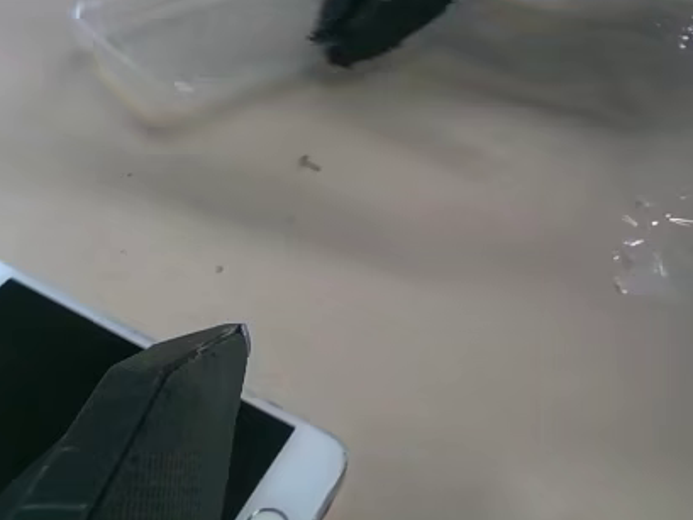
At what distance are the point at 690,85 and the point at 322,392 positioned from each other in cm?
21.5

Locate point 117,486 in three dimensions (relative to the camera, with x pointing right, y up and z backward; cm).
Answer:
(-2.1, -2.1, -6.2)

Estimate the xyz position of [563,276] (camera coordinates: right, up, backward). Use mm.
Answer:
(66, -5, -199)

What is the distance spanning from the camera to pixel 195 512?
0.262 feet

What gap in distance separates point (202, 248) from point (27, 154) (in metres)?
0.064

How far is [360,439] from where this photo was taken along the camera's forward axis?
0.159 meters

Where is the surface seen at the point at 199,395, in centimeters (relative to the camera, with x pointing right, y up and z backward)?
(-1.8, -1.7, -8.3)

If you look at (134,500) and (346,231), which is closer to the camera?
(134,500)

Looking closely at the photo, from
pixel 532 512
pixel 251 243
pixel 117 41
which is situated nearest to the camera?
pixel 532 512

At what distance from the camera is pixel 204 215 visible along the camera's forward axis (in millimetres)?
203

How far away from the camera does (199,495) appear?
3.21 inches

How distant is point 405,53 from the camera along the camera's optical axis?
267 millimetres

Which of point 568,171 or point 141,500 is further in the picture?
point 568,171

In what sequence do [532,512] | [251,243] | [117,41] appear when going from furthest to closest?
[117,41] > [251,243] > [532,512]

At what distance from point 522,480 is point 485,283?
0.061 m

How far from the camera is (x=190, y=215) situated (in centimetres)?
20.3

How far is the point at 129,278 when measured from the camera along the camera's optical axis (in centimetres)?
18.6

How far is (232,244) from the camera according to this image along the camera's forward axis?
0.197 m

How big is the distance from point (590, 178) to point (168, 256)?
14.2 centimetres

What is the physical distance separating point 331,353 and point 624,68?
19.1 centimetres

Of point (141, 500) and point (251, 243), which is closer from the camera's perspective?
point (141, 500)

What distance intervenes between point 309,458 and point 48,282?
85 millimetres

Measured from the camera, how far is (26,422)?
15.5 centimetres
